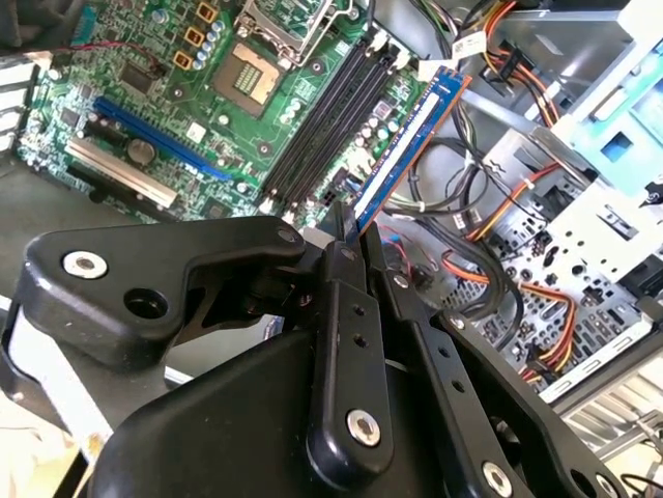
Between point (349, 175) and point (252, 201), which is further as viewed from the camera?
point (252, 201)

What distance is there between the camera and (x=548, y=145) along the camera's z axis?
223 mm

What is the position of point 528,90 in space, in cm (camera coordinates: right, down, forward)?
(15.5, -12.3, 31.8)

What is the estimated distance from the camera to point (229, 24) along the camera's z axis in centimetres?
28.7

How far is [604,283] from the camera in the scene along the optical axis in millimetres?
278

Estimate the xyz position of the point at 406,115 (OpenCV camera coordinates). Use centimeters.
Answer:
(6.0, -10.4, 32.1)

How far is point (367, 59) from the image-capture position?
29.7 cm

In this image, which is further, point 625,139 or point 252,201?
point 252,201

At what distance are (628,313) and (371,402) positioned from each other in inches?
10.19

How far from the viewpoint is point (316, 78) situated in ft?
1.009

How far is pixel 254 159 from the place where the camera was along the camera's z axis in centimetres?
33.6

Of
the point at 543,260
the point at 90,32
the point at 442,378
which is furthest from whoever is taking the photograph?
the point at 543,260

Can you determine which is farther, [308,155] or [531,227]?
[531,227]

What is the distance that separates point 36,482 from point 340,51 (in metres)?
1.113

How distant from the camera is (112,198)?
34.9cm

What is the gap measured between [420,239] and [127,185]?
25.8 centimetres

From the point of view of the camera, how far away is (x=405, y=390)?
83mm

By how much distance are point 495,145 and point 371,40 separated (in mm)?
114

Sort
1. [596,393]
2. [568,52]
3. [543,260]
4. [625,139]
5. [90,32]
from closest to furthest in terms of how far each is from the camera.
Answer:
[625,139]
[568,52]
[596,393]
[90,32]
[543,260]

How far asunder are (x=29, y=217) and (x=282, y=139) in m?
0.196

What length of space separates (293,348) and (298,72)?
27.1cm

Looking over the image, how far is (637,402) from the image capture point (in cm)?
51.6

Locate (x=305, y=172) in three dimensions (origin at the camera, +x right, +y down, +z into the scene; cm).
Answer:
(-2.1, -6.2, 33.7)
